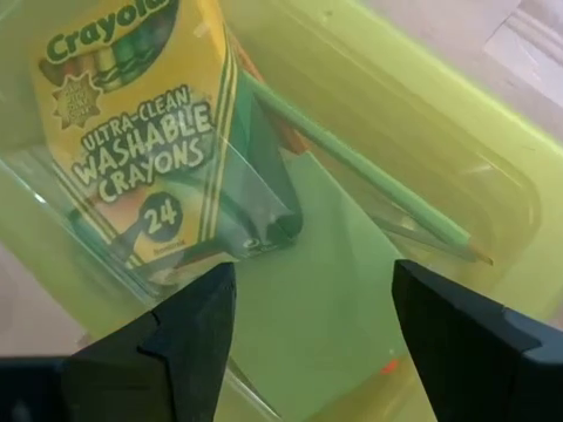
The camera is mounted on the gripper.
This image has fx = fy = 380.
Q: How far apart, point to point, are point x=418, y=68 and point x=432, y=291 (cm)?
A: 12.0 cm
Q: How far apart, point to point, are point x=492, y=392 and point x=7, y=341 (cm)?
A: 17.7 cm
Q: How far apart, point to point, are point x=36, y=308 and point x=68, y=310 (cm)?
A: 1.3 cm
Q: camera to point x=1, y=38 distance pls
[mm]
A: 181 mm
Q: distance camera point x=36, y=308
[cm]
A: 15.8 cm
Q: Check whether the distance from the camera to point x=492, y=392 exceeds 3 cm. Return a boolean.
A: True
